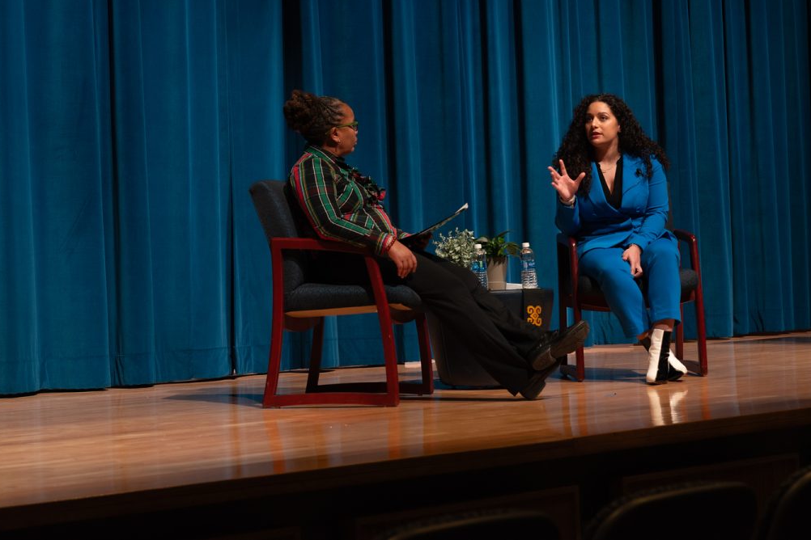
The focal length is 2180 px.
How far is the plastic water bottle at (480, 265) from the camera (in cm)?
842.2
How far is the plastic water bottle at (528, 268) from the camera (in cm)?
881.2
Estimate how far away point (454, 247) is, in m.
8.22
